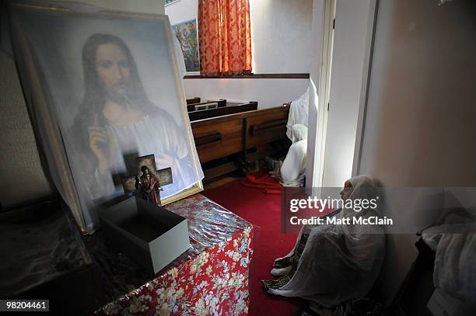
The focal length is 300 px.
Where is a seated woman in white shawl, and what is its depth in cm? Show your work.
Position in the image: (333, 256)
Opposite edges: (297, 295), (375, 210)
Span in pixels = sqrt((375 - 297)^2 + (295 - 210)^2) = 115 px
Real span: about 76.2 cm
Depth = focal length * real span / span in pixels = 300 * 76.2 / 115 = 198.8 cm
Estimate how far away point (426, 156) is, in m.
1.640
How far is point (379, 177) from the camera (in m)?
1.929
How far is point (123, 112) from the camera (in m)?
1.723
